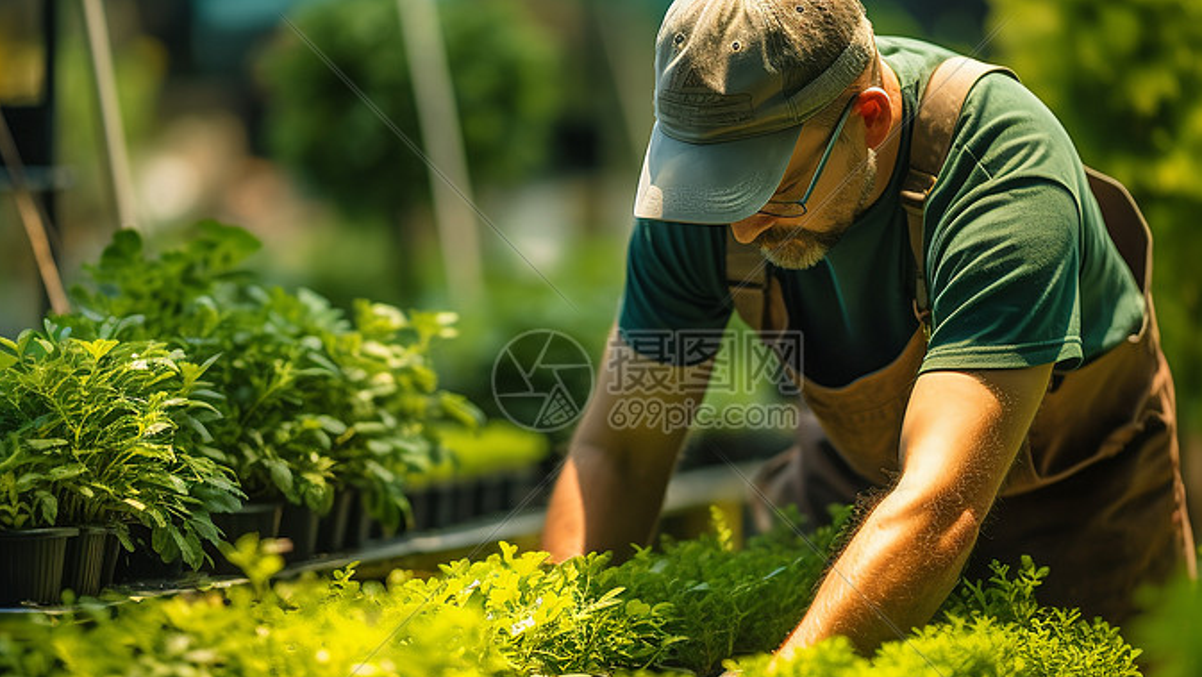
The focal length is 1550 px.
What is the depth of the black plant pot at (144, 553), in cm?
235.2
